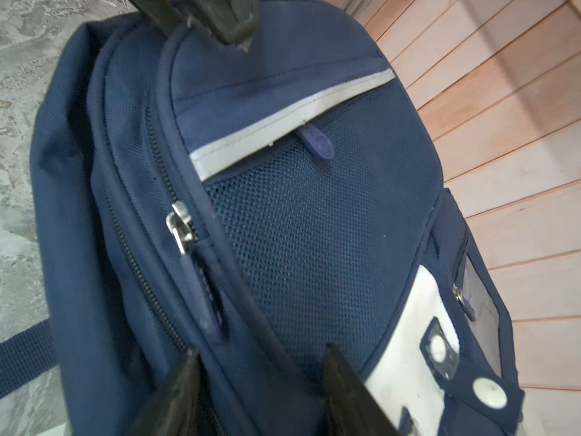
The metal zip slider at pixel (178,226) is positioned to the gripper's left.
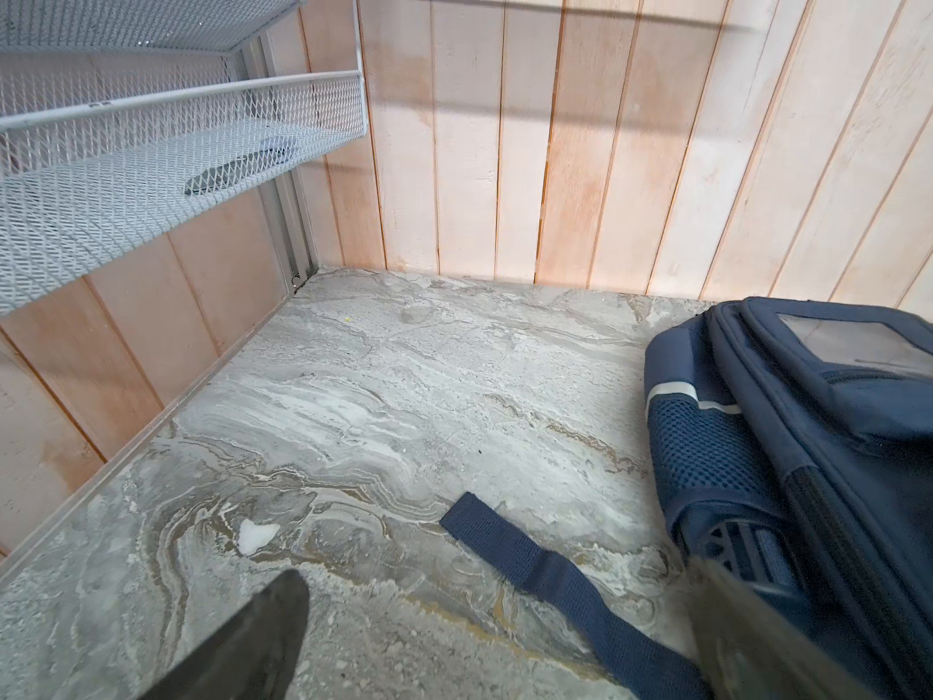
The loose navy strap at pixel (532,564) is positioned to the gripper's right.
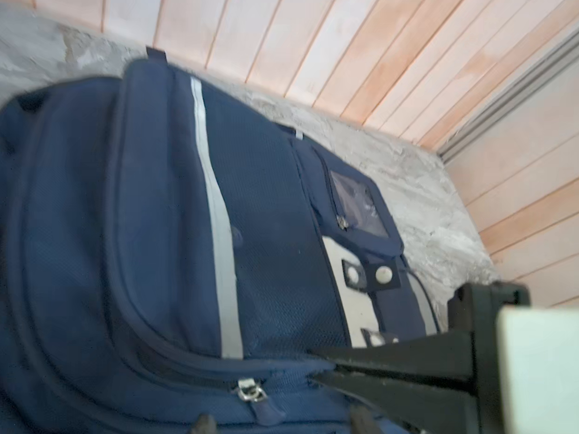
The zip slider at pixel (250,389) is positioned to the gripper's left.
